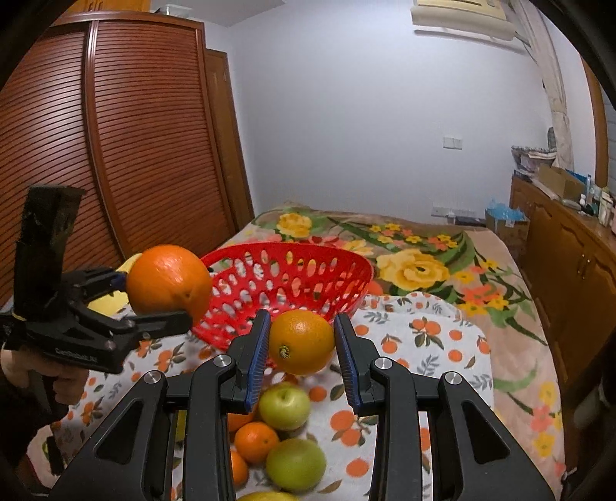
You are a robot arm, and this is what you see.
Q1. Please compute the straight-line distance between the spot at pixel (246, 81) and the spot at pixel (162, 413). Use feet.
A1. 8.4 feet

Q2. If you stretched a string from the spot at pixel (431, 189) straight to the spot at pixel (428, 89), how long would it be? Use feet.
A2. 2.9 feet

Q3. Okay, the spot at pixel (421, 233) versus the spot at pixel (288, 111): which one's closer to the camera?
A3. the spot at pixel (421, 233)

